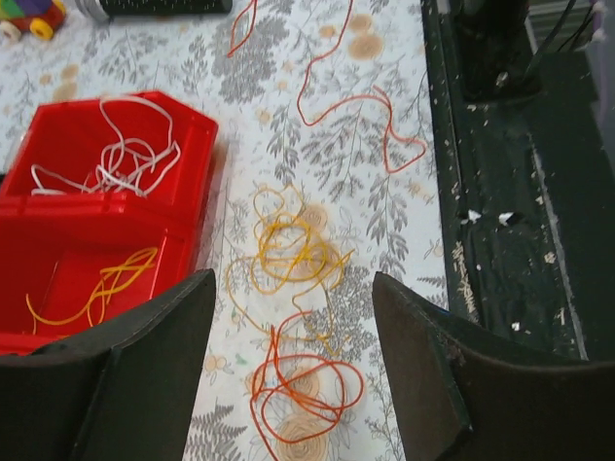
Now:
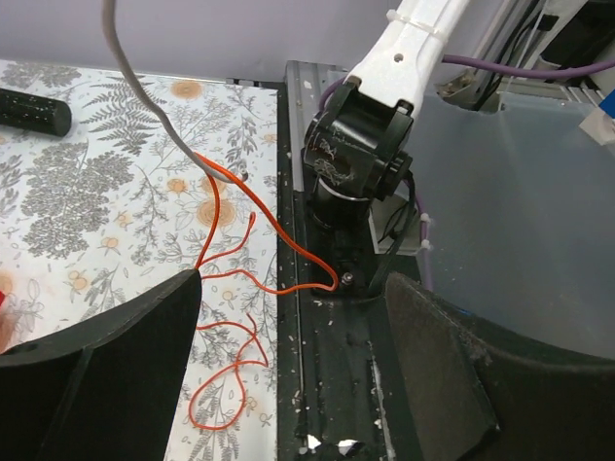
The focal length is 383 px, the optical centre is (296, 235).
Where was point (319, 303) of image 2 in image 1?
[473, 108]
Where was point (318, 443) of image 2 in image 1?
[479, 215]
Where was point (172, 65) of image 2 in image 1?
out of view
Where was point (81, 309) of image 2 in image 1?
[268, 135]
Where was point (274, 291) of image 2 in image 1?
[428, 102]
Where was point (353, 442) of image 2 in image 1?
[513, 213]
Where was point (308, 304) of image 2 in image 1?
[462, 111]
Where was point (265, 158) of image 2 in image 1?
out of view
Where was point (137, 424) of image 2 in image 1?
on the gripper
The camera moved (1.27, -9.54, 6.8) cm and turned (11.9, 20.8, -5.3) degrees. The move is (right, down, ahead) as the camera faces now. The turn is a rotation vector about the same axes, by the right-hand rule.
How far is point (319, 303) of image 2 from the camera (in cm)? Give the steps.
In image 1: (473, 108)
Lens distortion: small
Corrected for the turn = (473, 108) rotated by (-11.9, -20.8, 5.3) degrees = (325, 208)
Disparity in y = 208 - 303 = -95 px
Pixels from centre = 208 - 235 = -27 px
Depth = (focal length * move down - pixels from centre * move ahead) / disparity = (383 * (-9.54) - (-27) * 6.8) / (-95) = (-3653.82 - (-183.6)) / (-95) = -3470.22 / (-95) = 36.5 cm
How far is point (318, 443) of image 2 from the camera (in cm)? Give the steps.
In image 1: (479, 215)
Lens distortion: small
Corrected for the turn = (479, 215) rotated by (-11.9, -20.8, 5.3) degrees = (326, 303)
Disparity in y = 303 - 443 = -140 px
Pixels from centre = 303 - 235 = 68 px
Depth = (focal length * move down - pixels from centre * move ahead) / disparity = (383 * (-9.54) - 68 * 6.8) / (-140) = (-3653.82 - 462.4) / (-140) = -4116.22 / (-140) = 29.4 cm
